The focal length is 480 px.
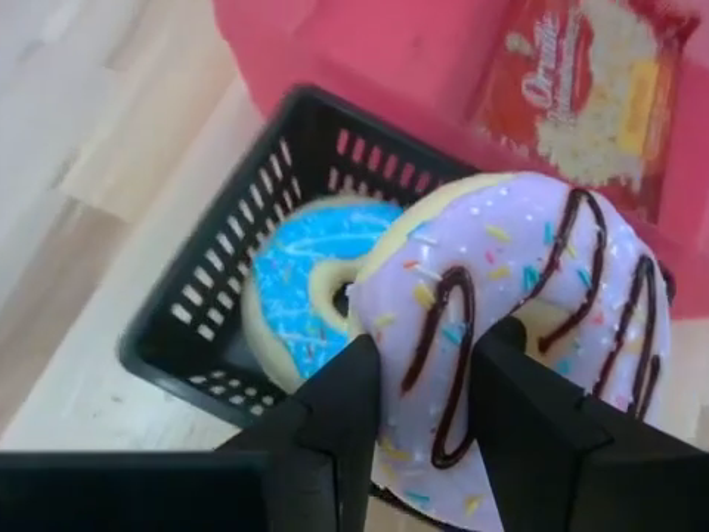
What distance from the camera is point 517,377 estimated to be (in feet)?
0.259

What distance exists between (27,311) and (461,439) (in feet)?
0.579

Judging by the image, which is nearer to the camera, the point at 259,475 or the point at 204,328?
the point at 259,475

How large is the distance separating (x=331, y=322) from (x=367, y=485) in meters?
0.090

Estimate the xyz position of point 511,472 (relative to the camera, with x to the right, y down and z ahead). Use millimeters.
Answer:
(26, 34, 77)

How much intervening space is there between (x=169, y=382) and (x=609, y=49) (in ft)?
0.860

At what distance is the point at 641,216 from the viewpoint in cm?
21.9

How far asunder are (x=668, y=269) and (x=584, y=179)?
2.60 inches

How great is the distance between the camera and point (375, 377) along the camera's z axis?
0.089m

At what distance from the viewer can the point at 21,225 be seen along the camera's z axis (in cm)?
20.1

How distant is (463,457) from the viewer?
100 millimetres

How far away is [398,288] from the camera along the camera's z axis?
0.094 meters

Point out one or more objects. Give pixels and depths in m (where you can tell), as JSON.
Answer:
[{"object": "small black plastic mesh basket", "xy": [209, 303]}, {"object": "blue-frosted doughnut", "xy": [299, 281], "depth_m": 0.173}]

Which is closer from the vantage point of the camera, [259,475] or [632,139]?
[259,475]

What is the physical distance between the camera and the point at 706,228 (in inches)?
9.34

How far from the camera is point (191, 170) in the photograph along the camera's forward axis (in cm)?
21.8

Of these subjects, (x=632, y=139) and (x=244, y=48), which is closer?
(x=244, y=48)

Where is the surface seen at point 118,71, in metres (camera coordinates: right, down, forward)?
(-0.110, -0.091, 0.229)
